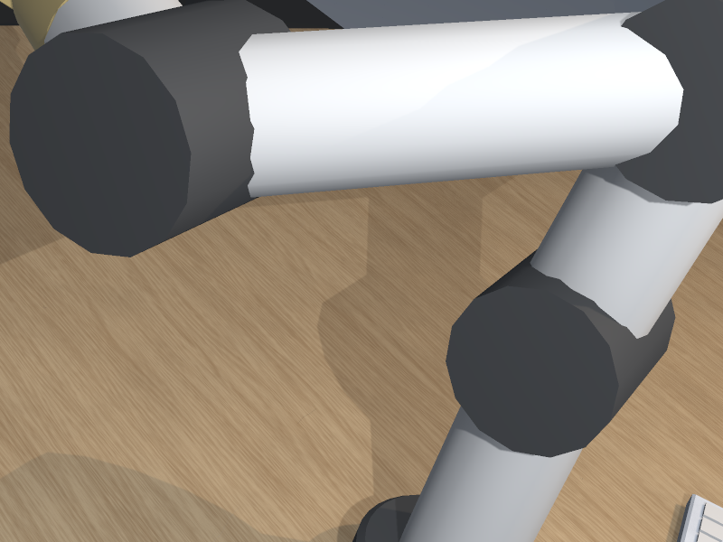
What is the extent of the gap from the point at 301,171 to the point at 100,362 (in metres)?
0.365

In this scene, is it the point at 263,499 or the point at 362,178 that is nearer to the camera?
the point at 362,178

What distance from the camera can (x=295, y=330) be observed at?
94.4cm

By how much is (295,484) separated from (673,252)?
31.1 cm

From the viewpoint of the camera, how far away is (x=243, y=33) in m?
0.517

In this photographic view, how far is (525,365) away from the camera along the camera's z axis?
615mm

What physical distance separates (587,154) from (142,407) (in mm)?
380

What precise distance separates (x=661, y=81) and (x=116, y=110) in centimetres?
22.5

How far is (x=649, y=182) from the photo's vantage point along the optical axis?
558mm

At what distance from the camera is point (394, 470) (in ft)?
2.760

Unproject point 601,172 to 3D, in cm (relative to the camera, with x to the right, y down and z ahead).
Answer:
(11.0, -4.5, 59.0)

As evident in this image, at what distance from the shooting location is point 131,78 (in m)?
0.470

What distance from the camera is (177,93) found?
0.466m

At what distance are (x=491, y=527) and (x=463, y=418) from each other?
0.059m

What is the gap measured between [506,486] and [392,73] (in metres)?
0.248

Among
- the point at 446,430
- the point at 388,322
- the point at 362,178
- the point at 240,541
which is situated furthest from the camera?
the point at 388,322

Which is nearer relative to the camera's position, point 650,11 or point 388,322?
point 650,11

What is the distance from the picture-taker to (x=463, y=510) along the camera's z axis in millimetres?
676

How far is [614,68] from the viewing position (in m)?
0.532

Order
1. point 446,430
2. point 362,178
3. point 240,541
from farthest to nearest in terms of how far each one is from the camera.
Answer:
1. point 446,430
2. point 240,541
3. point 362,178

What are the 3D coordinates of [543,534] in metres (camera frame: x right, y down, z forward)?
(0.118, 0.171, 0.835)

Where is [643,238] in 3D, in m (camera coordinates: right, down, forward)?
(0.128, -0.015, 0.583)
